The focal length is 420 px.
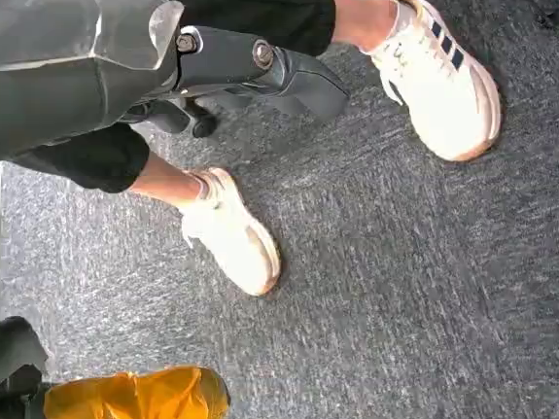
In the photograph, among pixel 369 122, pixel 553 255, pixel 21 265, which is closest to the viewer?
pixel 553 255

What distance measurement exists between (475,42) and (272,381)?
1.852ft

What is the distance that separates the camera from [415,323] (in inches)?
21.92

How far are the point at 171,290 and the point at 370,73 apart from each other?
52.3cm

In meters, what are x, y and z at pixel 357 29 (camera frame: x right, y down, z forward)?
(0.089, -0.210, 0.499)

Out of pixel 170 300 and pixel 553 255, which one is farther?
pixel 170 300

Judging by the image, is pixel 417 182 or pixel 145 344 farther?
pixel 145 344

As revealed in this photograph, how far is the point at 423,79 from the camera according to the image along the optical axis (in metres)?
0.547

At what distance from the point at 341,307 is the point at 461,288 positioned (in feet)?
0.530

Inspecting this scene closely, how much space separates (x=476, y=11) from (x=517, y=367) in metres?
0.452

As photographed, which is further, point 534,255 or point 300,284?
point 300,284

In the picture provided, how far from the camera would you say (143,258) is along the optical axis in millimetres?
854

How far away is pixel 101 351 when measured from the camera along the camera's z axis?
878mm

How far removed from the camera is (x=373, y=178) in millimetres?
618

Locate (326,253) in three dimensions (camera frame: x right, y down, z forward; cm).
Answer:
(6.8, 6.6, 64.0)

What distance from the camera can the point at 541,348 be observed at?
0.484m

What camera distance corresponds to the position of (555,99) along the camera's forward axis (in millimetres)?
515

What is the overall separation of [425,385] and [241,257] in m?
0.314

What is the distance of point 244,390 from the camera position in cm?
67.6

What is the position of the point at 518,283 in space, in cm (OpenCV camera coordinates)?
(27.4, 8.6, 50.5)

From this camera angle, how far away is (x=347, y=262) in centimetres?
61.8

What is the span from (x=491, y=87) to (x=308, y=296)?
1.222ft

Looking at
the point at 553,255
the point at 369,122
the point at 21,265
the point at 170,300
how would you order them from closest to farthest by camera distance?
the point at 553,255
the point at 369,122
the point at 170,300
the point at 21,265
